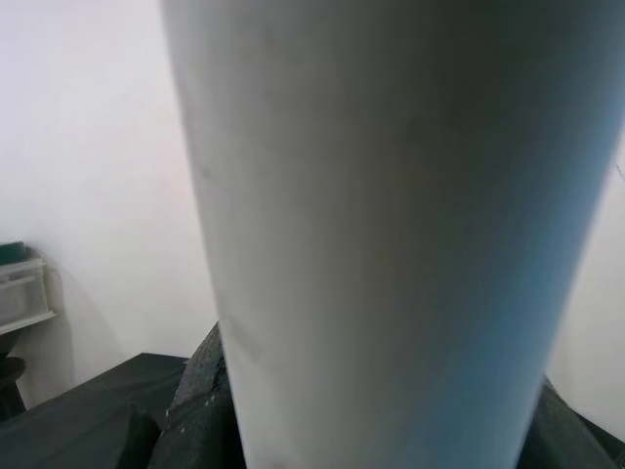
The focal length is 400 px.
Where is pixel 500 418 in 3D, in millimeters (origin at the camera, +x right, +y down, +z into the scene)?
(30, 30, 64)

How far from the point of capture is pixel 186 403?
7.0 cm

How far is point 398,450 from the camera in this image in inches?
2.38

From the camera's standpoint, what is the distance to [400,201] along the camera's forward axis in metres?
0.047

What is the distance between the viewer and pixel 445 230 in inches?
1.91

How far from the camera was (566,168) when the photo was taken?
0.053 m

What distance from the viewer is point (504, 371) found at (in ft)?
0.198

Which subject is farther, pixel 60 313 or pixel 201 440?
pixel 60 313

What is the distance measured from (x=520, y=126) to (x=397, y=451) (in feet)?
0.161

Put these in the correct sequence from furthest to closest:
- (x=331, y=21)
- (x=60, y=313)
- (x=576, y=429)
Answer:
(x=60, y=313) > (x=576, y=429) > (x=331, y=21)

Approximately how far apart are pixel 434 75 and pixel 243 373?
0.052 metres

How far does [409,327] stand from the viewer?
0.171 ft

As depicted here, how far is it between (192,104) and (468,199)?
41 mm

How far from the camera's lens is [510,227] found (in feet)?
0.165

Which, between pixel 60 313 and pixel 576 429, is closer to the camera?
pixel 576 429

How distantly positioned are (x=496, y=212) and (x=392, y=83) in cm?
2.0

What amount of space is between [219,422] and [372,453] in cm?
2.6

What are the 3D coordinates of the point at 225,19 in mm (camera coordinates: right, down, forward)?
(-11, -26, 48)

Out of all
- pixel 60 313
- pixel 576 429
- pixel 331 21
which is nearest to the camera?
pixel 331 21

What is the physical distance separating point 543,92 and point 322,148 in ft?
0.086

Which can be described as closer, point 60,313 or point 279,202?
point 279,202

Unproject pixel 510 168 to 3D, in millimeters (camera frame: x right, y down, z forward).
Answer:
(23, -8, 47)

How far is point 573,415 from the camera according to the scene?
0.070 m
